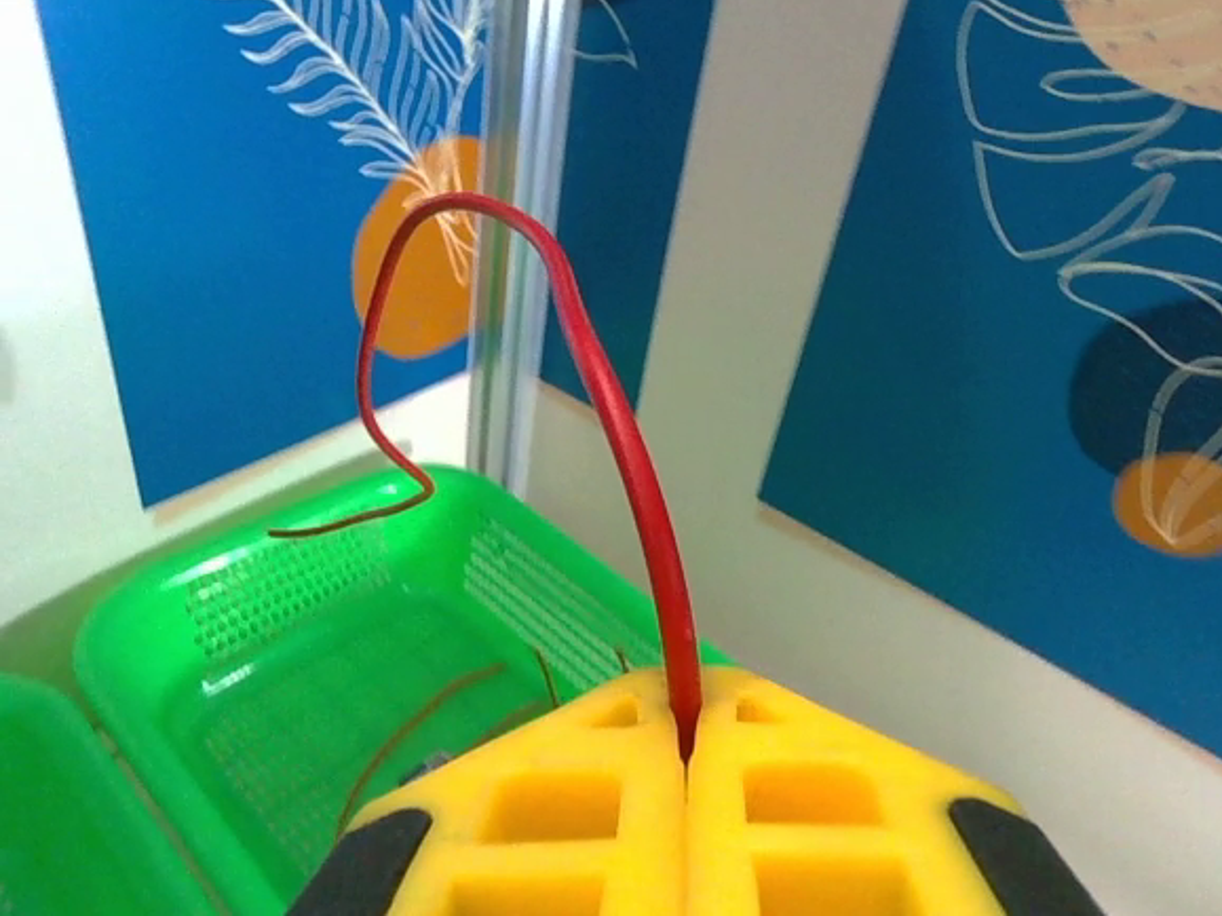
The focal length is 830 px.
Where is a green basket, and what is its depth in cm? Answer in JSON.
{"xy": [256, 663], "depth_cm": 53.4}
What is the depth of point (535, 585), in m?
0.573
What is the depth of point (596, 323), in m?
0.622
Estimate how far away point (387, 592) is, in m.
0.603
